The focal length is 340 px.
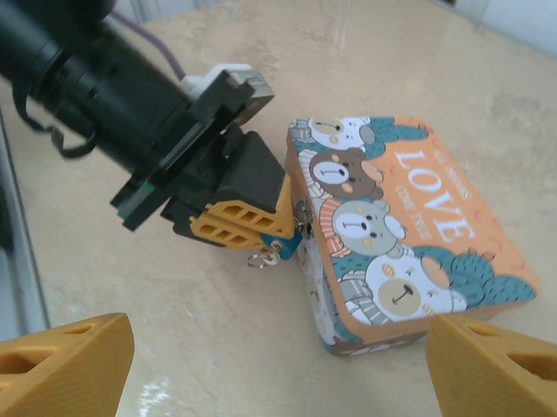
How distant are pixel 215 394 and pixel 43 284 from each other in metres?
0.178

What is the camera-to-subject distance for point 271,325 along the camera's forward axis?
0.874 ft

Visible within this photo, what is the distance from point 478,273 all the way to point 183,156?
0.628 ft

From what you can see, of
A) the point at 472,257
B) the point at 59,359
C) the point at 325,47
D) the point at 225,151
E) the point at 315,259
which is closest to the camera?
the point at 59,359

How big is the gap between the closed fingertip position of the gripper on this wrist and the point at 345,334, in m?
0.126

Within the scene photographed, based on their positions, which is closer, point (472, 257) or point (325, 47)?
point (472, 257)

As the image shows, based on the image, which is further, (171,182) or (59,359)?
(171,182)

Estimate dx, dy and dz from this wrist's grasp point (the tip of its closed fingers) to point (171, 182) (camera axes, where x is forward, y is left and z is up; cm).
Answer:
(8.1, 5.6, 4.8)

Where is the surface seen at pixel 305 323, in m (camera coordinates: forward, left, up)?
(0.267, -0.020, -0.092)

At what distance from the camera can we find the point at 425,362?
0.249 metres

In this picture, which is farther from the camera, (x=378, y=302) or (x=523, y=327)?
(x=523, y=327)

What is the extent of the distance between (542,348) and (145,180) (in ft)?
0.569

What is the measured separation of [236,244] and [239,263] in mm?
82

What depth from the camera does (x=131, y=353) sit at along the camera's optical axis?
0.316ft

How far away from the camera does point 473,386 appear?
73mm

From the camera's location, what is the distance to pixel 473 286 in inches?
8.17

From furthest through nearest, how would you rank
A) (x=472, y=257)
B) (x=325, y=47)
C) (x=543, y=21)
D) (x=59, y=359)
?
(x=543, y=21), (x=325, y=47), (x=472, y=257), (x=59, y=359)

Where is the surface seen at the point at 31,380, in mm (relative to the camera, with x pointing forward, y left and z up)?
(61, 45, -31)

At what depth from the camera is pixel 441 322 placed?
0.087 m

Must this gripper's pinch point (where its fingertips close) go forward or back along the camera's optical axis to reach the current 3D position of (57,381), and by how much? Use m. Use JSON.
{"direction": "back", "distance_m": 0.029}

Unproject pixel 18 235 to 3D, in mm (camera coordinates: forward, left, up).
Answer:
(317, 246, -27)

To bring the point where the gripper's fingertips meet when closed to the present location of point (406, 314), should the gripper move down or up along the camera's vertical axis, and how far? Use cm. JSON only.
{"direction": "down", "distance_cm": 2.7}

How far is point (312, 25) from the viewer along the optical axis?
566mm

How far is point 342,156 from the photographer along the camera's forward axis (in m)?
0.276

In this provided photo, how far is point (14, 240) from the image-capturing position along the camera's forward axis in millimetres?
315

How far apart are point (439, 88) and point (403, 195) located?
28.6 cm

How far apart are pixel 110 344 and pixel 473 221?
0.236m
